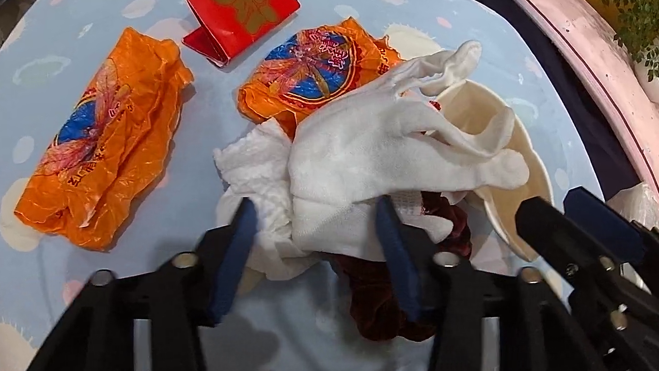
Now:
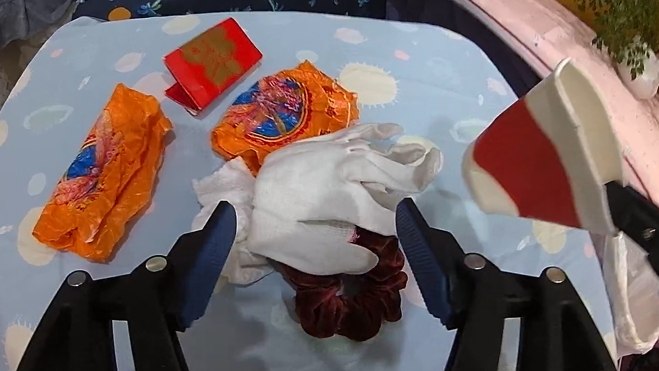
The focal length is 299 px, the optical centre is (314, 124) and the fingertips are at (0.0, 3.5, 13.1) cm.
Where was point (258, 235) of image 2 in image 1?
[300, 220]
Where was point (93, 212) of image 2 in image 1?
[89, 187]
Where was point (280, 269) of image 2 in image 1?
[329, 259]
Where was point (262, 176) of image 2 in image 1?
[302, 143]
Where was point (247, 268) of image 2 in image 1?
[290, 260]
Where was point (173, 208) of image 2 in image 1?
[191, 182]
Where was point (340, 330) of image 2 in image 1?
[401, 330]
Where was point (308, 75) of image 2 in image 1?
[354, 31]
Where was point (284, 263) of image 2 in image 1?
[334, 251]
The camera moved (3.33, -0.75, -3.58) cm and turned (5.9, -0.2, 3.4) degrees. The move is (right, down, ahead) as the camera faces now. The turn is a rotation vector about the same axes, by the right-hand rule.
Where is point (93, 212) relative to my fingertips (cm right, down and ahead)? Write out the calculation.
Match in image 1: (89, 187)
Lens distortion: too large to triangulate
Depth ~ 14.4 cm
Right of the camera ~ -13.9 cm
Down from the camera ~ 5.6 cm
Offset = (right, down, depth) - fingertips = (-13.9, 5.6, 14.4) - (0.0, 3.5, 13.1) = (-13.9, 2.1, 1.3) cm
Between the fingers? no
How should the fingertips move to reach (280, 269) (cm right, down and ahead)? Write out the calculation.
Match in image 1: (329, 259)
Lens distortion: too large to triangulate
Depth ~ 16.5 cm
Right of the camera ~ -2.1 cm
Down from the camera ~ 8.8 cm
Offset = (right, down, depth) - fingertips = (-2.1, 8.8, 16.5) - (0.0, 3.5, 13.1) = (-2.1, 5.3, 3.4) cm
Between the fingers? no
